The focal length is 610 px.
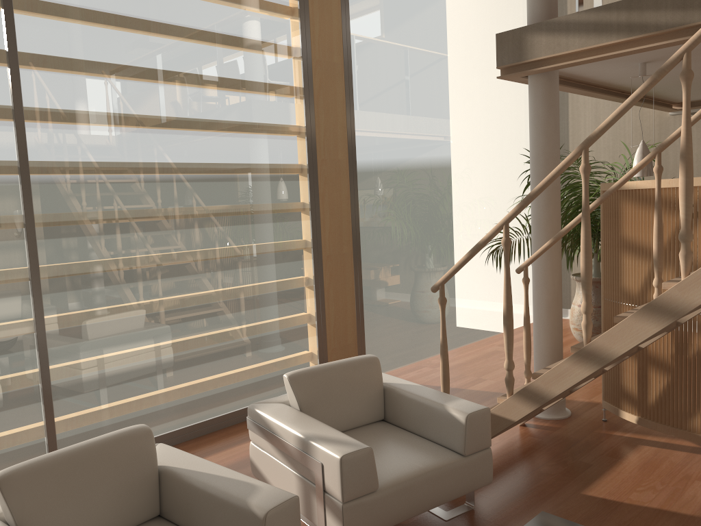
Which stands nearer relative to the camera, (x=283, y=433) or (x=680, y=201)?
(x=680, y=201)

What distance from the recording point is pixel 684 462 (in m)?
3.53

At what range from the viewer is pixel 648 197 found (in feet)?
12.0

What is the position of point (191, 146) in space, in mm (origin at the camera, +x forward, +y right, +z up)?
(4176, -1095, 803)

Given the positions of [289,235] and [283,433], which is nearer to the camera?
[283,433]

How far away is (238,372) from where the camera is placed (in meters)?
4.52

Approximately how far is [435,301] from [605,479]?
298 cm

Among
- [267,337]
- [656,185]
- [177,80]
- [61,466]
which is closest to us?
[61,466]

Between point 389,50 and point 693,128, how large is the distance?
3.46 metres

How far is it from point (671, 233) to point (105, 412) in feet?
11.9

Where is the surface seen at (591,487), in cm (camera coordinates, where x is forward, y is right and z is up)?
(329, 130, -121)

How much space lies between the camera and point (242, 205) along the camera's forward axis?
449 cm

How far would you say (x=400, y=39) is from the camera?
5.66 m

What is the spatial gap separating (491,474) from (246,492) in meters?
1.35

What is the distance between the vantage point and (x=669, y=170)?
6684mm

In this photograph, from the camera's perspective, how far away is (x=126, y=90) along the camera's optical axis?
3846 mm

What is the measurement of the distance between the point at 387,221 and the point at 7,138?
319cm

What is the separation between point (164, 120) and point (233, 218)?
834 millimetres

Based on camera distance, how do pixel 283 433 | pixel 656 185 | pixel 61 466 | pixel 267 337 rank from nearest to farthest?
1. pixel 61 466
2. pixel 283 433
3. pixel 656 185
4. pixel 267 337

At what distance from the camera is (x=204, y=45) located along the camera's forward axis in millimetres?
4218

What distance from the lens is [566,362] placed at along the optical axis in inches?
115

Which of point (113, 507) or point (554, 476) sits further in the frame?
point (554, 476)

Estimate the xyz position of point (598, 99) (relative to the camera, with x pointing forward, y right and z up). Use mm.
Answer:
(7154, 2925, 1924)
